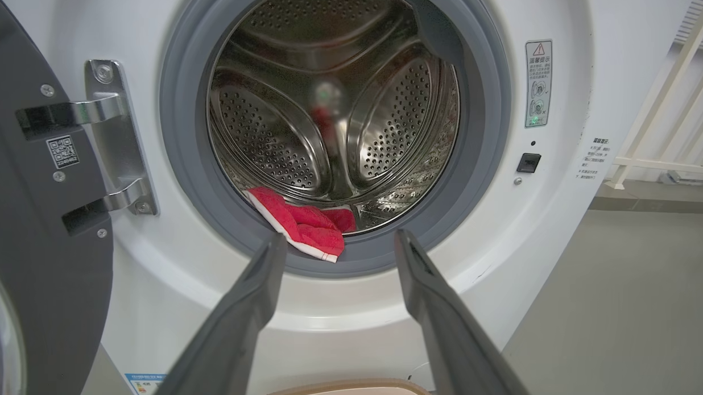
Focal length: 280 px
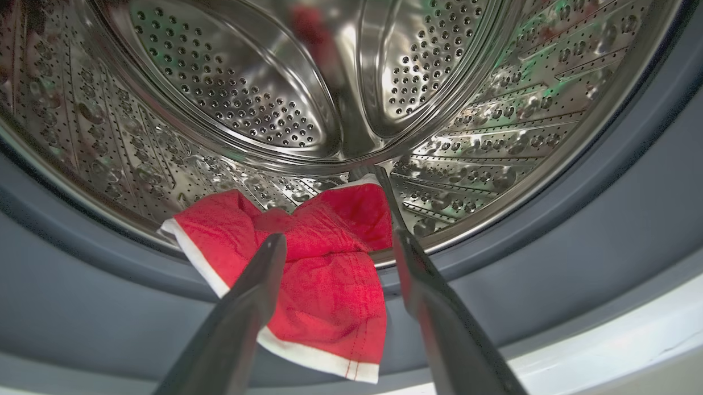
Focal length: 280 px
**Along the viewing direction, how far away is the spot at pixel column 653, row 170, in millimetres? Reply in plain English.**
The range from the camera to the spot at pixel column 653, row 170 is 122 millimeters.

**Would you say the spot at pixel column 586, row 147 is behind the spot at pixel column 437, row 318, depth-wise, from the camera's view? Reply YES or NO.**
YES

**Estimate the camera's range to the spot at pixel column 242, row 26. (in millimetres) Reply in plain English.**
The spot at pixel column 242, row 26 lies at roughly 299 millimeters from the camera.

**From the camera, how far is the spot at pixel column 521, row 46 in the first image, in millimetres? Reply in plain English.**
The estimated depth of the spot at pixel column 521, row 46 in the first image from the camera is 239 millimeters.

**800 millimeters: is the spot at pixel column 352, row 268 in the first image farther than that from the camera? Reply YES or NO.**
NO

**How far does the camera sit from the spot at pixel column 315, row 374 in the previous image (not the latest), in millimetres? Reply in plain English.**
From where the picture was taken, the spot at pixel column 315, row 374 in the previous image (not the latest) is about 412 millimeters away.

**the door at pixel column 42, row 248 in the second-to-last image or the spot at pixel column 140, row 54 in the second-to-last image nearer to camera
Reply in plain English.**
When the door at pixel column 42, row 248 in the second-to-last image and the spot at pixel column 140, row 54 in the second-to-last image are compared by distance to the camera, the closer is the door at pixel column 42, row 248 in the second-to-last image.

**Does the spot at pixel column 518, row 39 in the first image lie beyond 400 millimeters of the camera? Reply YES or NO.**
NO

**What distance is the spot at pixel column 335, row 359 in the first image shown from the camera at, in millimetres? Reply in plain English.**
Relative to the camera, the spot at pixel column 335, row 359 in the first image shown sits at a depth of 402 millimeters.

